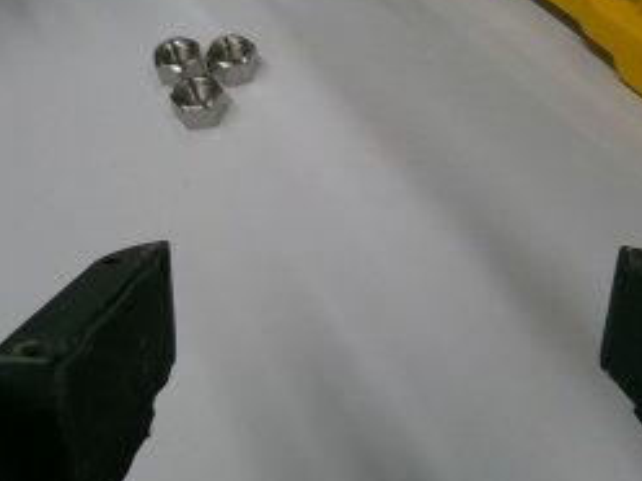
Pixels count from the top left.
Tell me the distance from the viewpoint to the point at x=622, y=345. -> 9.2 centimetres
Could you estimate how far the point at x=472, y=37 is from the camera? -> 27.2 centimetres
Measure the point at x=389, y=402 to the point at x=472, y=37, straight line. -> 18.4 centimetres
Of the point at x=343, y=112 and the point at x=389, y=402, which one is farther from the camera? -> the point at x=343, y=112
